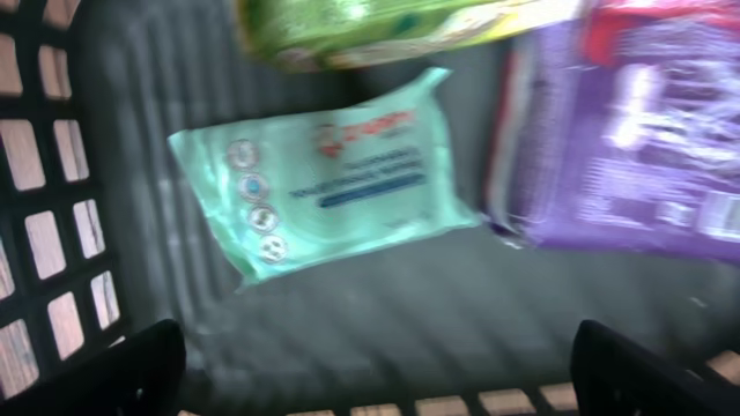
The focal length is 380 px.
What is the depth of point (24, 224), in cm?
14.3
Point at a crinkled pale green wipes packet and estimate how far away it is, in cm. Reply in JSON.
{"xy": [322, 185], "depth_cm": 17.4}
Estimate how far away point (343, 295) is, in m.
0.212
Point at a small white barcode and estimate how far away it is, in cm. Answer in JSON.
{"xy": [720, 209], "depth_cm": 15.0}
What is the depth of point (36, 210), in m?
0.147
